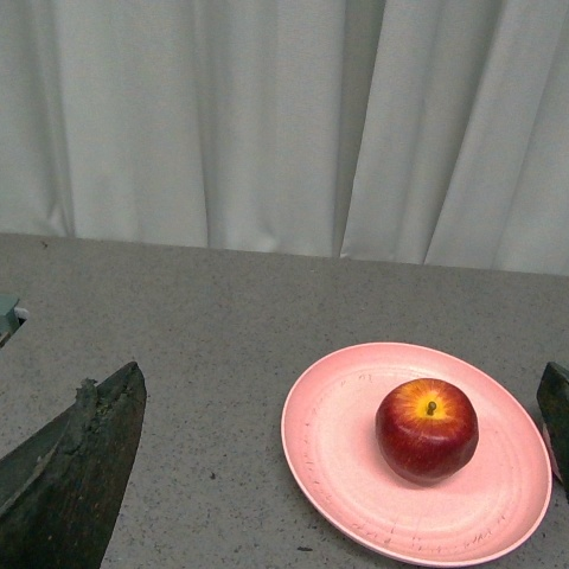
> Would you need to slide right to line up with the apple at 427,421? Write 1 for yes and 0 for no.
1
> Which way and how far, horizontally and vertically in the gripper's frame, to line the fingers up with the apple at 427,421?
Aligning the claw with the apple at 427,421 in the gripper's own frame takes 9 cm right and 20 cm down.
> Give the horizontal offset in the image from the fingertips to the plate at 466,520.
To line the gripper up with the plate at 466,520, it needs to move 13 cm right.
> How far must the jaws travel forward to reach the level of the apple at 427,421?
The approach-axis offset between the TCP and the apple at 427,421 is 18 cm.
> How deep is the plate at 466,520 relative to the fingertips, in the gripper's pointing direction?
The fingertips would draw even with the plate at 466,520 after a forward move of 15 cm.
